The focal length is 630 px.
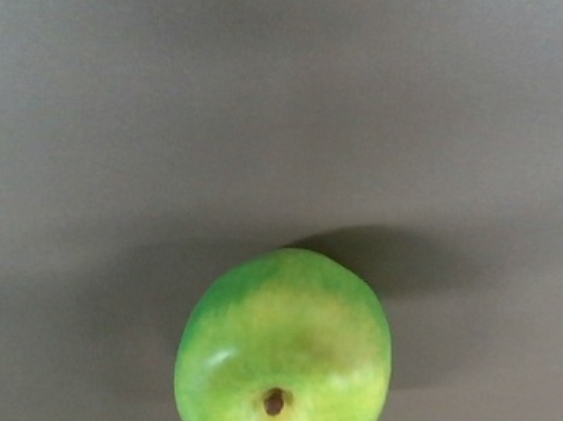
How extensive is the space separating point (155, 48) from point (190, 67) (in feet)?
0.047

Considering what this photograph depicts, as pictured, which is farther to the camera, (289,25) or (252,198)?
(252,198)

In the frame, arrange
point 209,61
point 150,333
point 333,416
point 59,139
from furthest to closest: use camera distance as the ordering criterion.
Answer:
point 150,333 → point 59,139 → point 209,61 → point 333,416

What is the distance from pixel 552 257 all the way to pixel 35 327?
0.760 ft

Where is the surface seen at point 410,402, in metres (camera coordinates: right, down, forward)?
(0.059, 0.088, 0.285)

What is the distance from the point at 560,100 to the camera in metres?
0.221

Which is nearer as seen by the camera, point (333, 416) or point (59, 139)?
point (333, 416)

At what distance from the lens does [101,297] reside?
0.290 m

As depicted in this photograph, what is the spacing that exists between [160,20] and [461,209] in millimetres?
134

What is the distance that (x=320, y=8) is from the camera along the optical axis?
0.736 feet

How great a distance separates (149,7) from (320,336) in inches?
5.25

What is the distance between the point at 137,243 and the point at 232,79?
0.276 ft

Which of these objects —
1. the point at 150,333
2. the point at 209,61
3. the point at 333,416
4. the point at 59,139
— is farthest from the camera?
the point at 150,333

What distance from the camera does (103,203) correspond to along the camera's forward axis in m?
0.271

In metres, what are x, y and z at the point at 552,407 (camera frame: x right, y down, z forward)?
(0.123, 0.089, 0.274)

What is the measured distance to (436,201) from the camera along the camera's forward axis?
0.804 ft

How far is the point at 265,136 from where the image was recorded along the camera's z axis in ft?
0.812

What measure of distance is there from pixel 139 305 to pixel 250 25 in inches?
5.27

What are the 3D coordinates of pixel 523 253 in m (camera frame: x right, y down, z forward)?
(0.098, 0.018, 0.247)

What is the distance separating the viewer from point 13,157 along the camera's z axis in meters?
0.270

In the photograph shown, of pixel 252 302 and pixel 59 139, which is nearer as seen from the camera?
pixel 252 302

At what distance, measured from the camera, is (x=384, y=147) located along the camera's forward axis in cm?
24.1

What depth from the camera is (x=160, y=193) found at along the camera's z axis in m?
0.265
